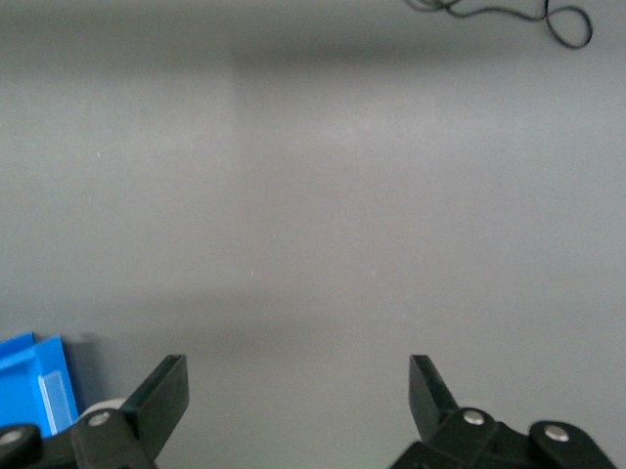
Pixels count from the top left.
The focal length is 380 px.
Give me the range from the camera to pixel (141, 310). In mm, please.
The camera is 608 millimeters from pixel (141, 310).
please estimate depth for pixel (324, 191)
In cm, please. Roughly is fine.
I'd say 59 centimeters.
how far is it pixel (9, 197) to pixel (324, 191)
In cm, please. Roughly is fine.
My estimate is 49 centimeters.
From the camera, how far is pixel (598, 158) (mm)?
About 576 millimeters from the camera.
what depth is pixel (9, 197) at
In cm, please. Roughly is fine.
Somewhere near 58 centimeters.
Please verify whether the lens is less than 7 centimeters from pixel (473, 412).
No.
